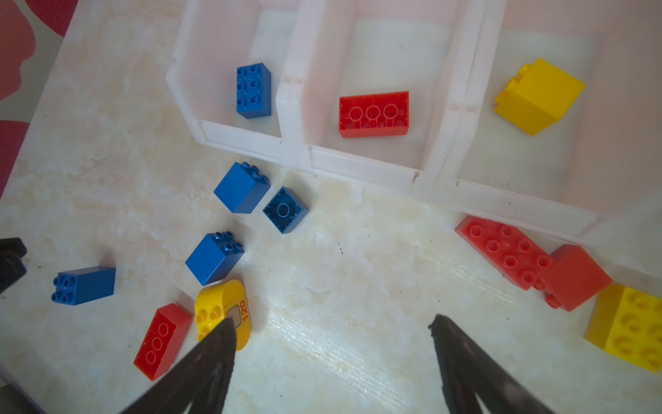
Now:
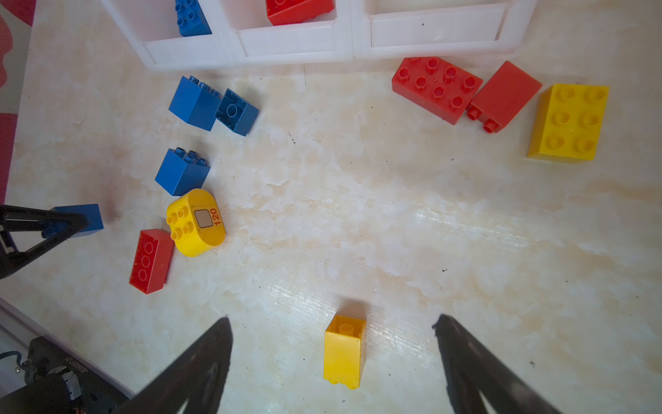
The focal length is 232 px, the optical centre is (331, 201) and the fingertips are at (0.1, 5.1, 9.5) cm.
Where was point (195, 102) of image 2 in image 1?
[246, 193]
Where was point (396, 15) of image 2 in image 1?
[485, 187]
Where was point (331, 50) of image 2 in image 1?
[406, 192]
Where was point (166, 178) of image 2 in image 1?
[198, 265]
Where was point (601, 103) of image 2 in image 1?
out of view
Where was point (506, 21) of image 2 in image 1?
[595, 228]
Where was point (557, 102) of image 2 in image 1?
[629, 307]
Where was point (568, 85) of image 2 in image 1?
[640, 292]
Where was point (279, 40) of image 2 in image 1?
[352, 166]
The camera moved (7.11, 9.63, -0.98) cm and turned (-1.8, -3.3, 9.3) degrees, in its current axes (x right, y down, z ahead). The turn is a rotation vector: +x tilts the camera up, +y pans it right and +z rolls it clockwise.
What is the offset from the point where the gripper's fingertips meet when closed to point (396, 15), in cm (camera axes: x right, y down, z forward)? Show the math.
Match in image 1: (485, 187)
Lens distortion: small, but non-square pixels can throw off triangulation
Depth by eye ≈ 17.3 cm
Right of the camera ≈ 4.8 cm
Down from the camera ≈ -13.0 cm
From the fingertips = (right, down, depth) − fingertips = (4.8, -13.0, 17.3) − (0.1, 5.1, 9.5) = (4.7, -18.1, 7.8) cm
Between the fingers? no
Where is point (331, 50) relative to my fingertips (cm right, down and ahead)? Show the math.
Match in image 1: (406, 192)
Lens distortion: small, but non-square pixels can throw off triangulation
Depth by eye ≈ 19.9 cm
Right of the camera ≈ 0.0 cm
Down from the camera ≈ -12.1 cm
From the fingertips = (right, down, depth) − fingertips = (0.0, -12.1, 19.9) − (0.1, 5.1, 9.5) = (-0.1, -17.2, 10.4) cm
Between the fingers? no
